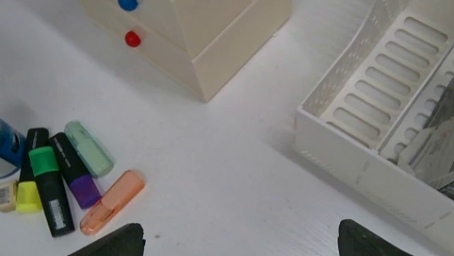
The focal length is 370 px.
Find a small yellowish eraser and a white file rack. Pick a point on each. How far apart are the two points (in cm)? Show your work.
Small yellowish eraser: at (8, 190), depth ≈ 42.1 cm
White file rack: at (445, 4), depth ≈ 44.1 cm
Difference across the image ≈ 55.6 cm
Depth difference = 44.1 - 42.1 = 2.0 cm
Distance = sqrt(difference across the image^2 + depth difference^2) = sqrt(55.6^2 + 2.0^2) = 55.6 cm
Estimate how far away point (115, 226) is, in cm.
41.0
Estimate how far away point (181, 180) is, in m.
0.424
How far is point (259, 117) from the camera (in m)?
0.445
